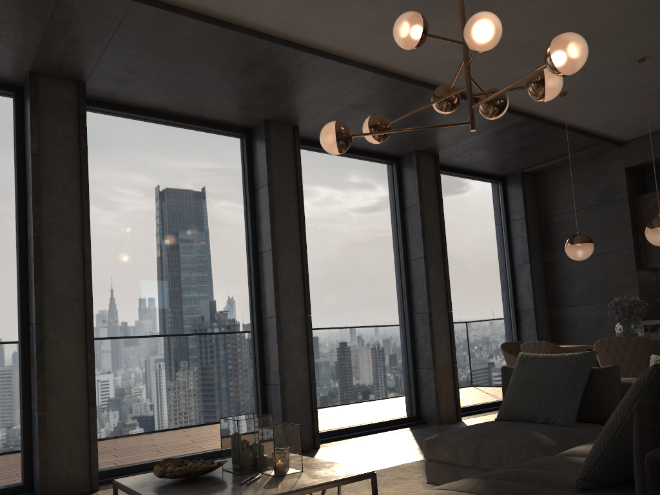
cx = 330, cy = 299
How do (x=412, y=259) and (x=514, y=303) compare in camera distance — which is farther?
(x=514, y=303)

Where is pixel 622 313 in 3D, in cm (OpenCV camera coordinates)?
(238, 11, 463)

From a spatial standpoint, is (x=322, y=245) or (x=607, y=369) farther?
(x=322, y=245)

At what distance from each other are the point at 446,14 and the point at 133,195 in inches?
109

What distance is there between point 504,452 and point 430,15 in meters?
2.83

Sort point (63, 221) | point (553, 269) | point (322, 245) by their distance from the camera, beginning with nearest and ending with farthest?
point (63, 221) → point (322, 245) → point (553, 269)

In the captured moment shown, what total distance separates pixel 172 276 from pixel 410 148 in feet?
9.89

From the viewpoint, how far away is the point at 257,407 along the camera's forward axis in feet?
16.9

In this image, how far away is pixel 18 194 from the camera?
417 cm

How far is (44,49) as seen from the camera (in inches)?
150

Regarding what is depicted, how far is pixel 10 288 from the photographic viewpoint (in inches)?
162

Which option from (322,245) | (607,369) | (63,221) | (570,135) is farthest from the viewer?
(570,135)

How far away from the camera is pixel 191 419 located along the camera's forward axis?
4.79 meters

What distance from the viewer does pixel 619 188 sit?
22.1 feet

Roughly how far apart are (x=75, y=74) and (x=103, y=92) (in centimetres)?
32

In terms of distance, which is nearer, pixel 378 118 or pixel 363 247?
pixel 378 118

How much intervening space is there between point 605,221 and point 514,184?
4.09ft

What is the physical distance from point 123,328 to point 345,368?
2.25m

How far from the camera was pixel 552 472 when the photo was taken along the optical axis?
2.10 meters

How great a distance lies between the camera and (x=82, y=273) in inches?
164

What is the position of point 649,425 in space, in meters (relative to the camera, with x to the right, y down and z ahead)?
(0.88, 0.35, 1.57)

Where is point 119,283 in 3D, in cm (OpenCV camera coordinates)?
(-169, -13, 456)

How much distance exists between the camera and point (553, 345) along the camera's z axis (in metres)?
4.34
